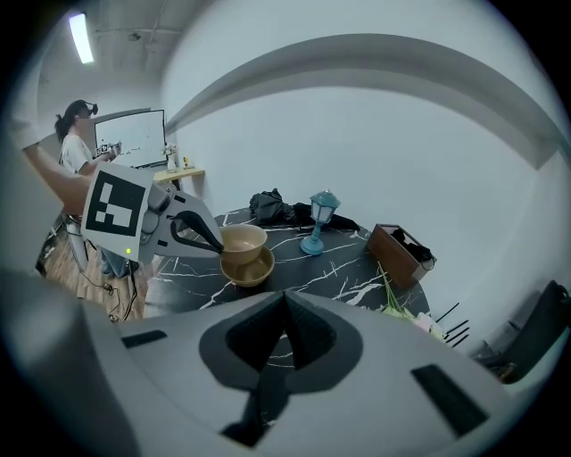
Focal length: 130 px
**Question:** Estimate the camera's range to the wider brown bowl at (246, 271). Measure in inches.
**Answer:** 12.2 in

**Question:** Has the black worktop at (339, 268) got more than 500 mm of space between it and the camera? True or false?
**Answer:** false

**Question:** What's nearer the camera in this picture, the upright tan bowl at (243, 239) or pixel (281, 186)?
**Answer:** the upright tan bowl at (243, 239)

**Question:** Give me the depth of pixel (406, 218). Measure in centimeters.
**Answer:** 46.1 cm

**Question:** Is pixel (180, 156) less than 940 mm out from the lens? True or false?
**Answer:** false

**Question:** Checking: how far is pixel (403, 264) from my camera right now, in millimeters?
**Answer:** 295 mm

